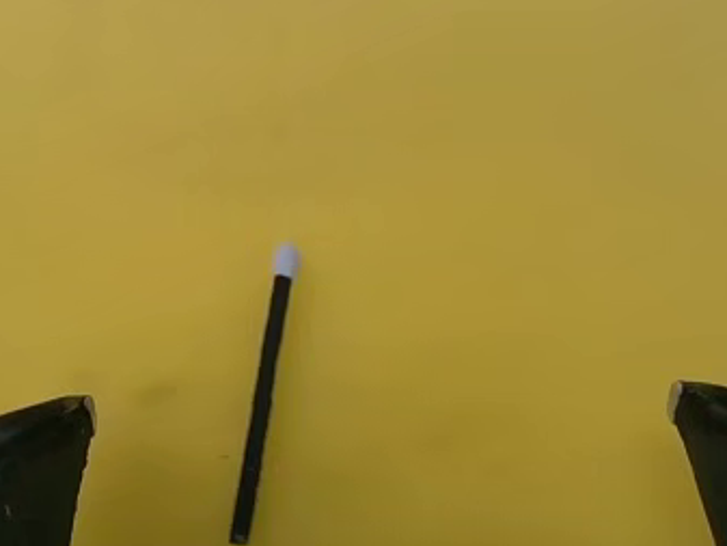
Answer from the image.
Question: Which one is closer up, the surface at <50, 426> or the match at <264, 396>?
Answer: The surface at <50, 426> is the nearer one.

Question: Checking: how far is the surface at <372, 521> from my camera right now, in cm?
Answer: It's roughly 11.2 centimeters from the lens.

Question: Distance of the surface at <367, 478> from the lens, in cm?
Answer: Depth: 11.7 centimeters.

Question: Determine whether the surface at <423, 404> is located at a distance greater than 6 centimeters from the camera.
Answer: Yep

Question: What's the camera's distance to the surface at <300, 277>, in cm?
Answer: Around 14.0 centimeters.

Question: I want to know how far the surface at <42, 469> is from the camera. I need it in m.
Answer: Approximately 0.081 meters.

